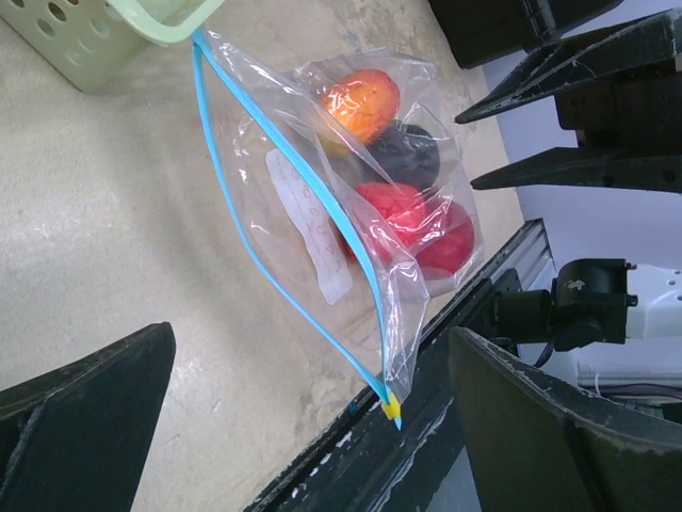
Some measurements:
Question: Determine whether pixel (74, 93) is positioned at a distance of less than 390 mm from the camera.
[a] No [b] Yes
Answer: [b] Yes

Question: I want to know how far pixel (482, 105) is from the camera.
[a] 87 mm [b] 302 mm [c] 46 mm [d] 162 mm
Answer: [b] 302 mm

Question: Could you figure out which of pixel (141, 405) and pixel (59, 397) is farther away?
[a] pixel (141, 405) [b] pixel (59, 397)
Answer: [a] pixel (141, 405)

Question: From this vantage point, how far off is pixel (100, 435)?
[a] 55 mm [b] 99 mm
Answer: [b] 99 mm

Question: camera to pixel (435, 275) distance pls
[a] 221 mm [b] 125 mm [c] 389 mm
Answer: [c] 389 mm

Question: From this vantage point, how far off is pixel (648, 229)?
[a] 714 mm [b] 459 mm
Answer: [a] 714 mm

Question: What is the true 3D distance from pixel (141, 405) to pixel (435, 275)?
[a] 300 mm [b] 163 mm [c] 89 mm [d] 48 mm
Answer: [a] 300 mm

